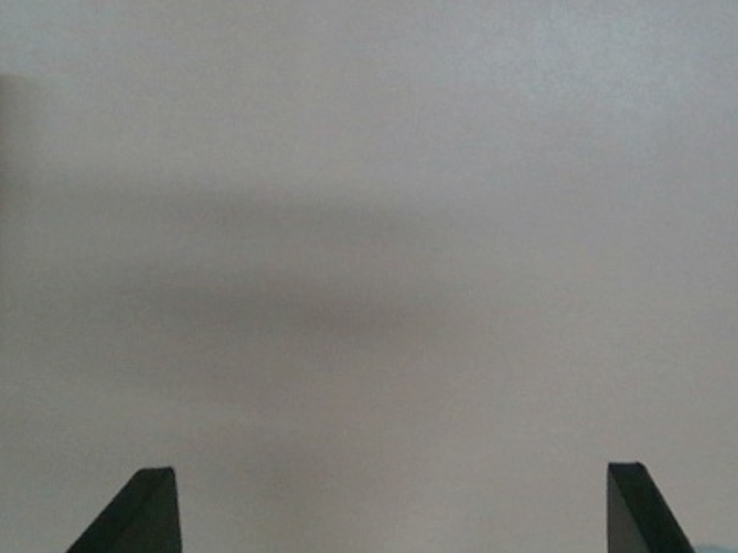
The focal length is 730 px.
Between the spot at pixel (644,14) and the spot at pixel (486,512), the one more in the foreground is the spot at pixel (644,14).
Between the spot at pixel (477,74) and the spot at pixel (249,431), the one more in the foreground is the spot at pixel (477,74).
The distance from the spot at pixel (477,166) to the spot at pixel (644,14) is 7.4 inches.
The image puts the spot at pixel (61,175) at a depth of 26.0 inches.
